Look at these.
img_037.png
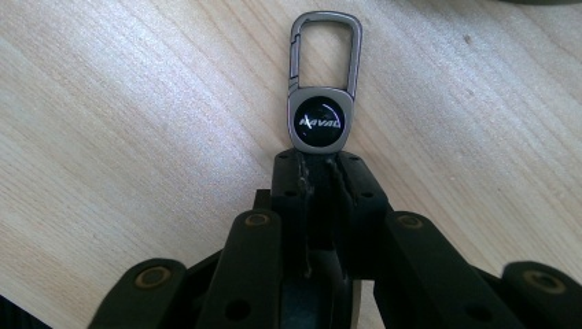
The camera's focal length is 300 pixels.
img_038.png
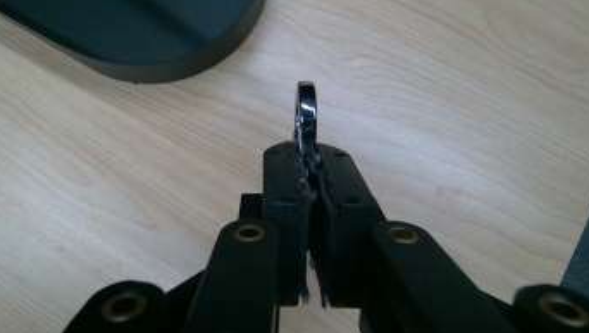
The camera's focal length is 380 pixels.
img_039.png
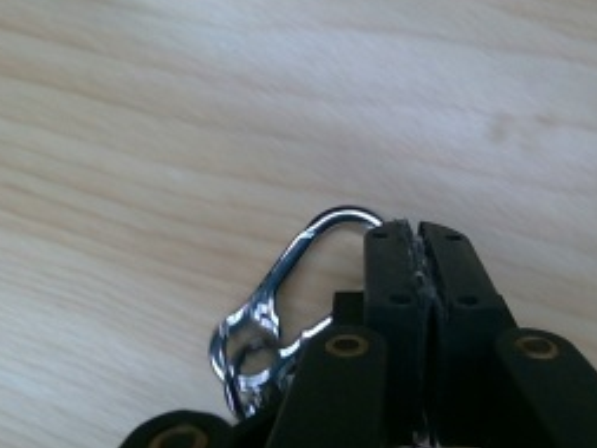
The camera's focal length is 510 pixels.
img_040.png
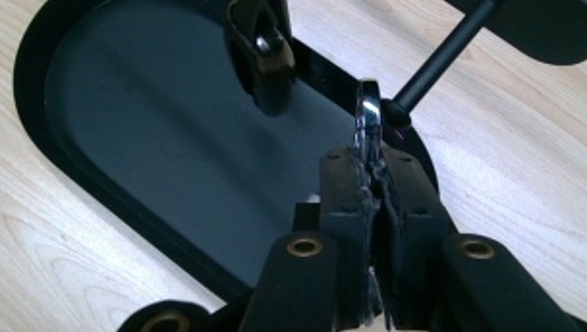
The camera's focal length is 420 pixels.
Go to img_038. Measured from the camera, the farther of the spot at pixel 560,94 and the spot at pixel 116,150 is the spot at pixel 560,94.
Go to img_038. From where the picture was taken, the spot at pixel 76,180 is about 218 millimetres away.
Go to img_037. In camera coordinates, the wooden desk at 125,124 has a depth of 103 millimetres.
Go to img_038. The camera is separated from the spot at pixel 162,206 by 220 millimetres.
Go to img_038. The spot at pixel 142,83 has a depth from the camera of 229 millimetres.
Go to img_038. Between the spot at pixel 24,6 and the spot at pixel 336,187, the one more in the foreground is the spot at pixel 336,187.
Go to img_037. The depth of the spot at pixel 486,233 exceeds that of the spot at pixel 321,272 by 34 millimetres.
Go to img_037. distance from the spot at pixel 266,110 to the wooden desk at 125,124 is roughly 49 millimetres
